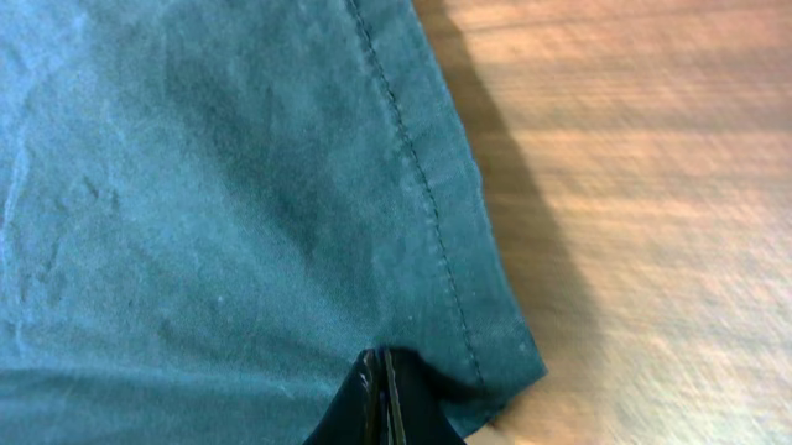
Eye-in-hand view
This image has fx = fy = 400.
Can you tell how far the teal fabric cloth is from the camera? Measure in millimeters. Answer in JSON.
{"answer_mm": 111}

